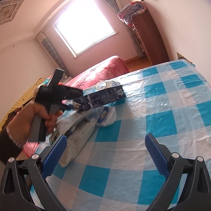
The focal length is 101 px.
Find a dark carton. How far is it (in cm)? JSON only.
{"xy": [101, 99], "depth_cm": 25.0}
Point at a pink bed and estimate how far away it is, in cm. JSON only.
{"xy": [106, 68], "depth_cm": 112.4}
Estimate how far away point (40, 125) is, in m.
0.185
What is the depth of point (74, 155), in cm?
19.9
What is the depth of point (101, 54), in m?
2.455
